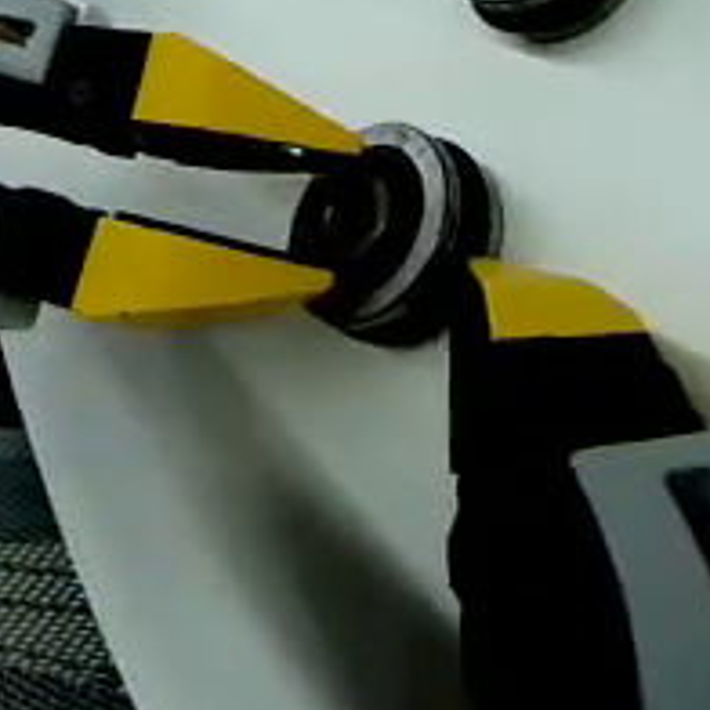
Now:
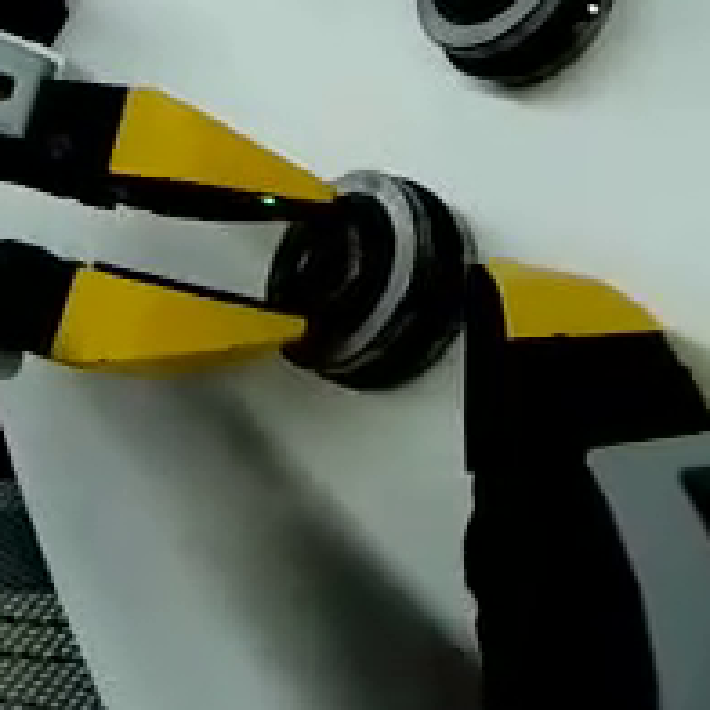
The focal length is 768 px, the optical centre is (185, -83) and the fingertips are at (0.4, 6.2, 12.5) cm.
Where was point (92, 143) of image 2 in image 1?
[113, 89]
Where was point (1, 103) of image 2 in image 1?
[20, 48]
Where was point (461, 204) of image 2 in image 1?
[490, 162]
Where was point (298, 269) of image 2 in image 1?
[323, 222]
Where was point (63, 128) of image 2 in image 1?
[83, 74]
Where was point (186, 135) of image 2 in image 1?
[211, 83]
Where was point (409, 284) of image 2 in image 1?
[437, 241]
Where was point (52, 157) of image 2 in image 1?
[73, 104]
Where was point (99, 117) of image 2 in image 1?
[121, 63]
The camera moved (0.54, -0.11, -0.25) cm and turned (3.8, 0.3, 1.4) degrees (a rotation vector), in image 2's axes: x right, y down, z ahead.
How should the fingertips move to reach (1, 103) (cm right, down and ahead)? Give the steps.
Same point in image 1: (20, 48)
Lens distortion: too large to triangulate
Depth by eye ≈ 16.5 cm
Right of the camera ≈ -4.1 cm
Down from the camera ≈ 4.2 cm
From the fingertips = (right, down, depth) - fingertips = (-4.1, 4.2, 16.5) - (0.4, 6.2, 12.5) = (-4.5, -2.0, 4.0) cm
Would the fingertips close on that exact spot? no
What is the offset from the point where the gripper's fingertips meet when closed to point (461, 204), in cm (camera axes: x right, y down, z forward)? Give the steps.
Same point in image 1: (490, 162)
Lens distortion: noticeable, but triangulation still works here
Without the rotation = (490, 162) rotated by (-3.8, -0.3, -1.4) degrees = (499, 211)
Disparity in x = 499 - 461 = 38 px
Pixels from centre = 499 - 185 = 314 px
Depth = (focal length × move right - pixels from centre × move ahead) / disparity = (768 × 0.54 - 314 × (-0.25)) / 38 = (414.72 - (-78.5)) / 38 = 493.22 / 38 = 13.0 cm
Right of the camera ≈ 5.2 cm
Down from the camera ≈ 5.4 cm
From the fingertips = (right, down, depth) - fingertips = (5.2, 5.4, 13.0) - (0.4, 6.2, 12.5) = (4.8, -0.8, 0.5) cm
Would the fingertips close on that exact spot? maybe
